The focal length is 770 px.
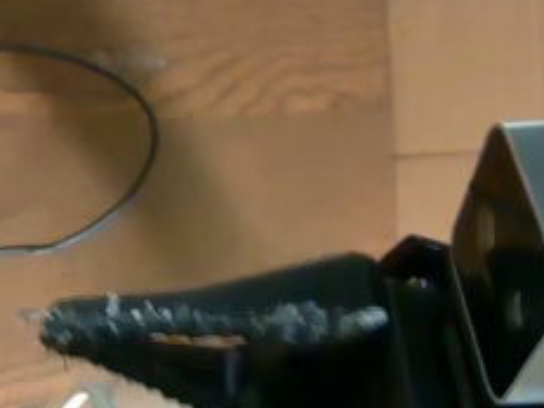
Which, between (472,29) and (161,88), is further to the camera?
(472,29)

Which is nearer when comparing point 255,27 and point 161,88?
point 161,88

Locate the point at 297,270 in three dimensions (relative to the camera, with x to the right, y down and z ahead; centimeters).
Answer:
(0.5, 1.6, 19.1)

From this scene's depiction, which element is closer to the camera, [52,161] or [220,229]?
[52,161]

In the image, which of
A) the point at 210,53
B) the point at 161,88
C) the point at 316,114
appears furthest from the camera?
the point at 316,114

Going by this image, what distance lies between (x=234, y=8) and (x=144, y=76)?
14.9 centimetres

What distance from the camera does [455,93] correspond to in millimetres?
965

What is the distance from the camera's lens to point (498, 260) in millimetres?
165

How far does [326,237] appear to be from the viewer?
844 millimetres

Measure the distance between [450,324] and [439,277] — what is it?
0.048ft

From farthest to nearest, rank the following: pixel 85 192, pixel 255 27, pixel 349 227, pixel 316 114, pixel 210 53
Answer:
pixel 349 227 → pixel 316 114 → pixel 255 27 → pixel 210 53 → pixel 85 192

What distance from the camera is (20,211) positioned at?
0.47 m

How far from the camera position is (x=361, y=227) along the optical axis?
92.3cm

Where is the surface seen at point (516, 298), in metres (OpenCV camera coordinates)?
(0.046, 0.018, 0.157)

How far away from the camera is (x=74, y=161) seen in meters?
0.51

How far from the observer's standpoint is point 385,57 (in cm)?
98.7

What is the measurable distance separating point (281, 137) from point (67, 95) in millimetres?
293

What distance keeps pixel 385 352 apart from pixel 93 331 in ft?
0.23

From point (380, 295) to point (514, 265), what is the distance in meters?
0.04

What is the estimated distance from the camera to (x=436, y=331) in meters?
0.19

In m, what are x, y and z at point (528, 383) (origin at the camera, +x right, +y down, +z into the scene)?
(0.050, 0.036, 0.163)

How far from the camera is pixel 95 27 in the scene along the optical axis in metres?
0.53

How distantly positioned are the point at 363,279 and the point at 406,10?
845 millimetres
